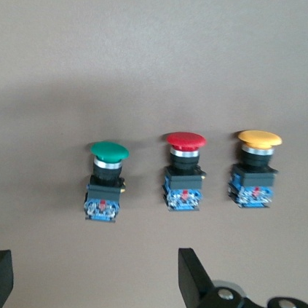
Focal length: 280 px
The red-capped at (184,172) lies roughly 15.0 cm from the fingertips.
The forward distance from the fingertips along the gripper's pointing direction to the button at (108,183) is 12.0 cm.
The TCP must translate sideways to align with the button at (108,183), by 0.6 cm right.
